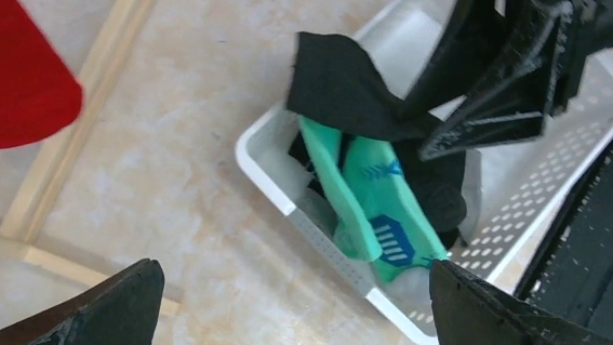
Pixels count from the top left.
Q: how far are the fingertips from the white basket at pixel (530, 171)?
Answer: Distance is 0.377 meters.
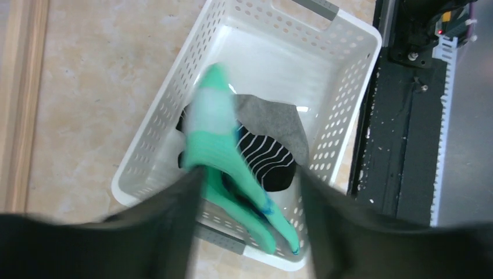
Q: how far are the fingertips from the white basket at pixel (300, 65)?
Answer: Distance is 0.269 meters.
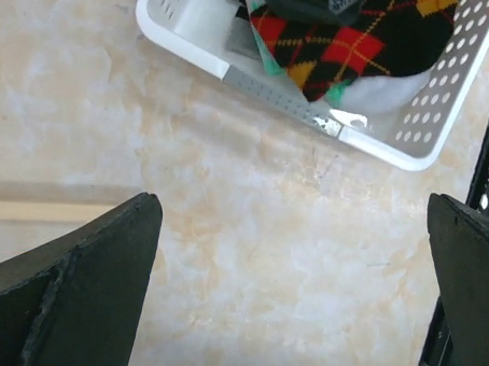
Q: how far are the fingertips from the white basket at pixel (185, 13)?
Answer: Distance is 0.251 meters.
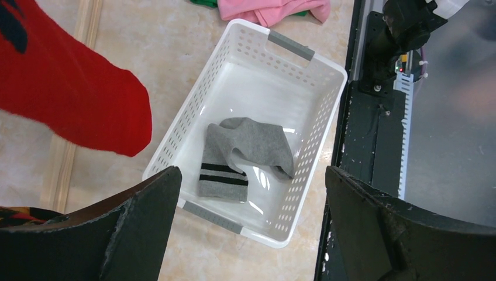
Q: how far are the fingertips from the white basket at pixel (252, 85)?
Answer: Distance is 0.342 meters.
